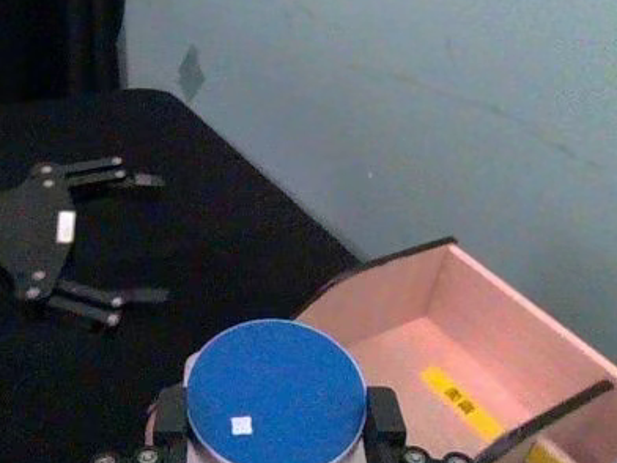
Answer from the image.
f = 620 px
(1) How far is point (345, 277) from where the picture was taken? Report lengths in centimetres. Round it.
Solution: About 32 centimetres.
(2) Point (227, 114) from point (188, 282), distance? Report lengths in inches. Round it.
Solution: I'd say 11 inches.
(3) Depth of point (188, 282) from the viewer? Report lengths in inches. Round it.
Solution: 20 inches.
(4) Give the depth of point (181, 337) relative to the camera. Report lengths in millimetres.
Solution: It's roughly 461 millimetres from the lens.
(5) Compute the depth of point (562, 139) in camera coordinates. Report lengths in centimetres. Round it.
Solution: Estimated at 39 centimetres.
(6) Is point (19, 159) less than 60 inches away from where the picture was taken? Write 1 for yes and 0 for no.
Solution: 1
